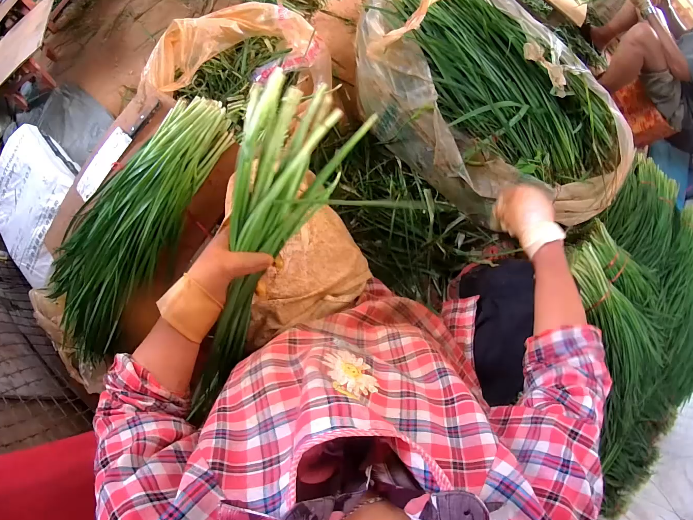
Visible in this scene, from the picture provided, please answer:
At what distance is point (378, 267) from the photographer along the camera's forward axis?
0.731m

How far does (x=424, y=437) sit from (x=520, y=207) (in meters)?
0.302

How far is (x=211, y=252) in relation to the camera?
0.317 meters

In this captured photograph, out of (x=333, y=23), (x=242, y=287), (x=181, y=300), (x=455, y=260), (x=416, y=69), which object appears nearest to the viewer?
(x=181, y=300)

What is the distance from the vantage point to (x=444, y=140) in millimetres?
495

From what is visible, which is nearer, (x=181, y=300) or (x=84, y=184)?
(x=181, y=300)

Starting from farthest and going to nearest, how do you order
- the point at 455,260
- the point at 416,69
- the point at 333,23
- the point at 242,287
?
1. the point at 333,23
2. the point at 455,260
3. the point at 416,69
4. the point at 242,287

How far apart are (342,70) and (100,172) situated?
698 mm

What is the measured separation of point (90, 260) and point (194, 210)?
224 millimetres

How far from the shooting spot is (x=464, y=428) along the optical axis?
0.227m

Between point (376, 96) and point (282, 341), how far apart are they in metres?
0.519

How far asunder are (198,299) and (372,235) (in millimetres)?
487

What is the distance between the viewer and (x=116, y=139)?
49.6cm

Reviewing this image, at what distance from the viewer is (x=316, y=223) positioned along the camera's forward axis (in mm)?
442

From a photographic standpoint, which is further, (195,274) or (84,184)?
(84,184)

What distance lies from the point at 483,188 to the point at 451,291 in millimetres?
305

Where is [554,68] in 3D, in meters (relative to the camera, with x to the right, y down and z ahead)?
(0.382, -0.331, 0.399)

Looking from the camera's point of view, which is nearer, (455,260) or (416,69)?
(416,69)

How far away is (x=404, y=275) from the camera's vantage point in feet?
2.427

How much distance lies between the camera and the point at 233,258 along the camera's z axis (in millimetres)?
315

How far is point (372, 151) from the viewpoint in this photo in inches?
31.30

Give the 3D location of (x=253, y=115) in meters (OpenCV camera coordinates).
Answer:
(-0.099, -0.154, 0.303)

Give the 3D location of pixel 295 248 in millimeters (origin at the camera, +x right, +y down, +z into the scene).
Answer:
(-67, -15, 419)
